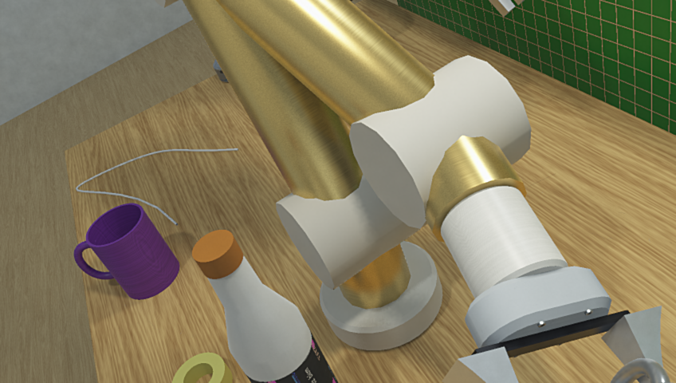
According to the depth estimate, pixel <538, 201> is 0.68 m from the camera.
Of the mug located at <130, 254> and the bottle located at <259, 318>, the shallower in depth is the bottle.
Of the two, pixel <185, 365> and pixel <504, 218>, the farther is pixel <185, 365>.
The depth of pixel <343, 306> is 0.60 m.
